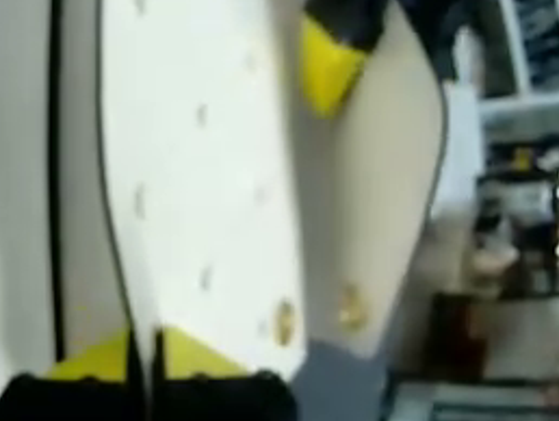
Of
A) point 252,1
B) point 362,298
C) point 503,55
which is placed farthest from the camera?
point 503,55

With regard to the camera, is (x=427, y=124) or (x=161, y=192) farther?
(x=427, y=124)

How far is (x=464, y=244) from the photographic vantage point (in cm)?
402.8

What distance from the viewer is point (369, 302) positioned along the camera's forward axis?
0.631ft

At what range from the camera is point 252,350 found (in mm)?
163

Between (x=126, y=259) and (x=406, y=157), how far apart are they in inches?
4.72

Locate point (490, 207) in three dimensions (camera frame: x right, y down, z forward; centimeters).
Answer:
(191.7, 2.2, 384.5)

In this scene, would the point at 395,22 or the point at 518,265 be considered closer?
the point at 395,22

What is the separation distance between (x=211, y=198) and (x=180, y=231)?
1.9 cm

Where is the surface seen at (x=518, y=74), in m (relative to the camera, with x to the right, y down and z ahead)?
(1.401, -0.680, 2.286)

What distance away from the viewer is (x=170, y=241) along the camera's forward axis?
120 mm

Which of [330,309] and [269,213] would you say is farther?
[330,309]

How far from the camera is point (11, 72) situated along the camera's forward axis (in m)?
0.122

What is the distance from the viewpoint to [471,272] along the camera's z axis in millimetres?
4061

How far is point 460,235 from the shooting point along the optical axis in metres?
4.037

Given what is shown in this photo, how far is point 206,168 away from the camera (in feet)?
0.456

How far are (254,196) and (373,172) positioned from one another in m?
0.056

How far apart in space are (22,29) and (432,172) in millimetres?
155

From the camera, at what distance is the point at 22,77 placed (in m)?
0.126

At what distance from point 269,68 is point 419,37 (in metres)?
0.065

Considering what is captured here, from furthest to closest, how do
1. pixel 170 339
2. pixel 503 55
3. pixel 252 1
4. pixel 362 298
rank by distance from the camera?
pixel 503 55, pixel 362 298, pixel 252 1, pixel 170 339

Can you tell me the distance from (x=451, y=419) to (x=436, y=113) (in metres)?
3.415

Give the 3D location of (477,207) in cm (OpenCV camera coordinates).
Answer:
(180.7, 1.6, 390.3)
